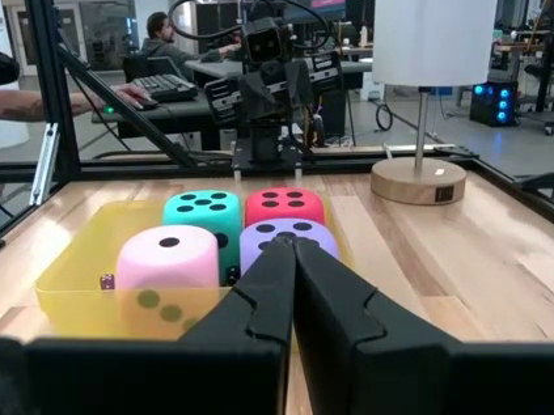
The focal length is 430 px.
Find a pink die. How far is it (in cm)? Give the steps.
Pixel: (166, 259)
Edges: (118, 257), (218, 257)
Size in the image = 218 − 118 = 100 px
Actual size ≈ 7.9 cm
Depth = focal length × actual size / size in the image = 430 × 7.9 / 100 = 34.0 cm
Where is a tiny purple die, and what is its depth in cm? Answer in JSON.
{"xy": [278, 227], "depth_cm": 37.4}
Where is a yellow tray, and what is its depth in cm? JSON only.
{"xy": [138, 314], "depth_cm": 32.7}
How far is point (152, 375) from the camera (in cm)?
3.5
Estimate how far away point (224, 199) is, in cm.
44.2
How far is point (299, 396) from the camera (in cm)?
30.3
